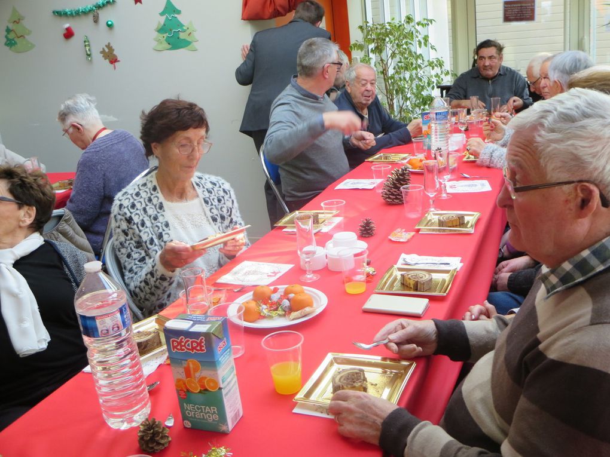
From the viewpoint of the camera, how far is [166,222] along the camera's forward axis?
7.30 feet

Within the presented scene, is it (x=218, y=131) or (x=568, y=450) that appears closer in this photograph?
(x=568, y=450)

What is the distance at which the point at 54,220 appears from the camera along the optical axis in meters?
2.70

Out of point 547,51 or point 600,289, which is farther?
point 547,51

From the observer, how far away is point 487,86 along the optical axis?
581cm

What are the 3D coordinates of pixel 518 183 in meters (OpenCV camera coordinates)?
(0.44, -0.09, 1.10)

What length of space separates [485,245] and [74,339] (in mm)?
1692

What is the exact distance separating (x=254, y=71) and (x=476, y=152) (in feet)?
6.53

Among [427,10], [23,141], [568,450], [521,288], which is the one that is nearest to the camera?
[568,450]

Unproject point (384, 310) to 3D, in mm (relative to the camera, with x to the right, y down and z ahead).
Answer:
(228, 236, 1542)

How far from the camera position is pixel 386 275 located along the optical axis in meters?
1.79

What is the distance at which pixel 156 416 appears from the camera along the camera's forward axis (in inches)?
46.6

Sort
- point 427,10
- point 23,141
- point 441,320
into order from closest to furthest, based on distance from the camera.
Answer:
point 441,320 → point 23,141 → point 427,10

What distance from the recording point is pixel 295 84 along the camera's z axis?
139 inches

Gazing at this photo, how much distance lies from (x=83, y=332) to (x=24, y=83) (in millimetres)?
5403

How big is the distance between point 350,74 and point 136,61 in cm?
217

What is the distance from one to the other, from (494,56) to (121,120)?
3.88 m

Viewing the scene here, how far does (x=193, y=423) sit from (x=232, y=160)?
4122 millimetres

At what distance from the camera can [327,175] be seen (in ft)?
12.0

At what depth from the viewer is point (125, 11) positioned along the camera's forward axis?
4.96 metres

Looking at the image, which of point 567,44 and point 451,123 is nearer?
point 451,123

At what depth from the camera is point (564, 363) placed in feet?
2.92

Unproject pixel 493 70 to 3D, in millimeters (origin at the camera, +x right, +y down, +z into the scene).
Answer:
(1988, -1675, 5707)
